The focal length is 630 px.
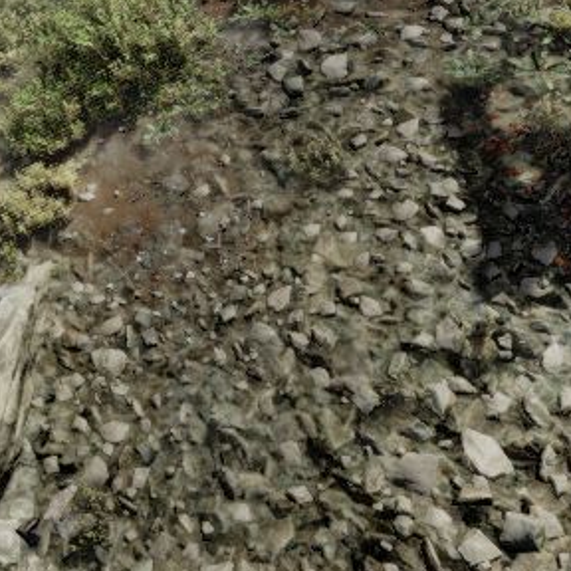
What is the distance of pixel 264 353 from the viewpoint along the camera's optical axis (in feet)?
15.7

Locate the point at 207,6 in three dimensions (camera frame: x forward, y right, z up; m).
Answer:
(6.28, -0.80, 2.93)

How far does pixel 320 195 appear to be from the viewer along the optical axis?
5189 mm

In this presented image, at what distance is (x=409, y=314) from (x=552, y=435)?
1028 millimetres

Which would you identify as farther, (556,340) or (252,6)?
(252,6)

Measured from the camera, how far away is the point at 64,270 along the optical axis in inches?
208

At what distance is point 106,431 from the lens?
470 centimetres

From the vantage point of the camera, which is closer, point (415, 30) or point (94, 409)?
point (94, 409)

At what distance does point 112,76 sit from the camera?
19.1ft

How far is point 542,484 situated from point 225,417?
1.89m

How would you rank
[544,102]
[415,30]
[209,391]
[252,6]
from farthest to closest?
[252,6]
[415,30]
[544,102]
[209,391]

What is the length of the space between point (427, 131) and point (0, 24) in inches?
186

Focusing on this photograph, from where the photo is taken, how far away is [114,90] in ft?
18.9

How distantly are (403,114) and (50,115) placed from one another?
3.18m

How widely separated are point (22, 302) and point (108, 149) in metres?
1.82

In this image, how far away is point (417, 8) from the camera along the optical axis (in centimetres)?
578

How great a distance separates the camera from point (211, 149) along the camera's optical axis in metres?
5.53

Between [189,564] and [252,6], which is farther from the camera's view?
[252,6]

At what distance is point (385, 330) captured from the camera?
4.72 m

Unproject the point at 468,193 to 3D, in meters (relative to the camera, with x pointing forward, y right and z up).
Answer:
(5.01, 1.30, 0.72)

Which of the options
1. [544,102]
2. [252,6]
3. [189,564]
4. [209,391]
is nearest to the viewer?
[189,564]

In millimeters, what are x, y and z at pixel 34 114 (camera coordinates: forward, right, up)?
(5812, -2490, 1691)

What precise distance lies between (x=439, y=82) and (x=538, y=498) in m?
3.09
